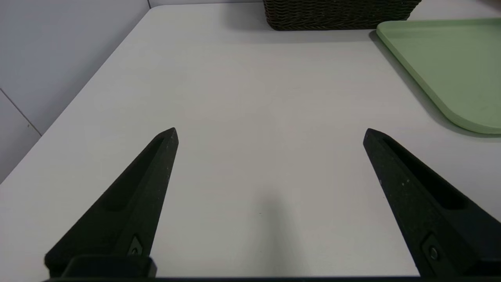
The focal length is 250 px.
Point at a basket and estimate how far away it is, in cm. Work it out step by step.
Pixel: (292, 15)
Edge pixels: (265, 15), (409, 15)
Size in pixels = 409 - 265 = 144 px
Actual size ≈ 23.9 cm
Distance = focal length × actual size / size in pixels = 250 × 23.9 / 144 = 41.5 cm
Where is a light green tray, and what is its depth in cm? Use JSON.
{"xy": [446, 51], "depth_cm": 36.2}
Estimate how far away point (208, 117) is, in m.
0.28
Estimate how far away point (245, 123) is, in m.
0.27
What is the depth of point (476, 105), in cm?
27.3
